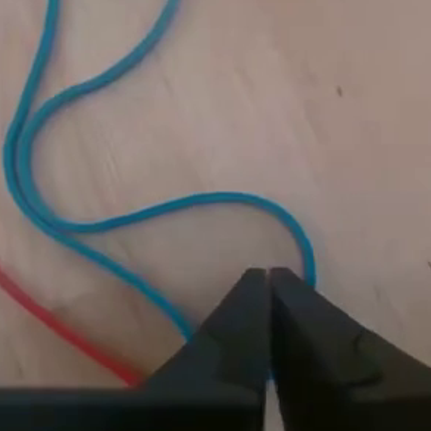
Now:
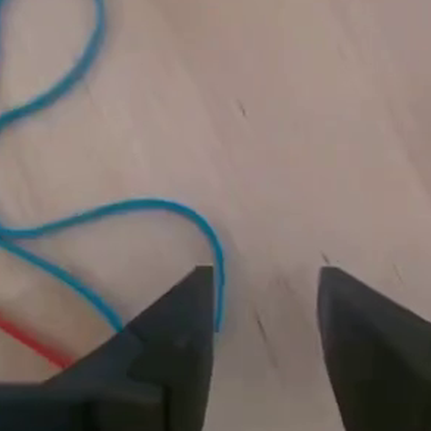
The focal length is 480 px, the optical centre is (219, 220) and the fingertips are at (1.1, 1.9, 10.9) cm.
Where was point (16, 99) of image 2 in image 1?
[80, 74]
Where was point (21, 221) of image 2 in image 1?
[83, 214]
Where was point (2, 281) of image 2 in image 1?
[60, 280]
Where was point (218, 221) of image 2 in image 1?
[307, 218]
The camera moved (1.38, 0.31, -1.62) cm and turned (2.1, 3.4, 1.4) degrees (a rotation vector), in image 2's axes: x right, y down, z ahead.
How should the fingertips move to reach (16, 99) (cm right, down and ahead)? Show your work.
Match in image 1: (80, 74)
Lens distortion: small
Without the rotation = (80, 74) rotated by (-2.1, -3.4, -1.4) degrees = (47, 94)
Parallax in x = 47 - 16 = 31 px
Pixels from centre = 47 - 219 = -172 px
Depth = (focal length * move right - pixels from centre * move ahead) / parallax = (480 * 1.38 - (-172) * (-1.62)) / 31 = (662.4 - 278.64) / 31 = 383.76 / 31 = 12.4 cm
Right of the camera = (x - centre x) * depth / focal length = (16 - 219) * 12.4 / 480 = -5.2 cm
Down from the camera = (y - centre y) * depth / focal length = (99 - 220) * 12.4 / 480 = -3.1 cm
From the fingertips = (right, down, depth) - fingertips = (-5.2, -3.1, 12.4) - (1.1, 1.9, 10.9) = (-6.3, -5.0, 1.5) cm
Between the fingers? no
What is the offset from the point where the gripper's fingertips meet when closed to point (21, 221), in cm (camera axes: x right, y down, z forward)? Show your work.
Match in image 1: (83, 214)
Lens distortion: small
Without the rotation = (83, 214) rotated by (-2.1, -3.4, -1.4) degrees = (52, 235)
Parallax in x = 52 - 21 = 31 px
Pixels from centre = 52 - 219 = -167 px
Depth = (focal length * move right - pixels from centre * move ahead) / parallax = (480 * 1.38 - (-167) * (-1.62)) / 31 = (662.4 - 270.54) / 31 = 391.86 / 31 = 12.6 cm
Right of the camera = (x - centre x) * depth / focal length = (21 - 219) * 12.6 / 480 = -5.2 cm
Down from the camera = (y - centre y) * depth / focal length = (221 - 220) * 12.6 / 480 = 0.0 cm
From the fingertips = (right, down, depth) - fingertips = (-5.2, 0.0, 12.6) - (1.1, 1.9, 10.9) = (-6.3, -1.9, 1.7) cm
Between the fingers? no
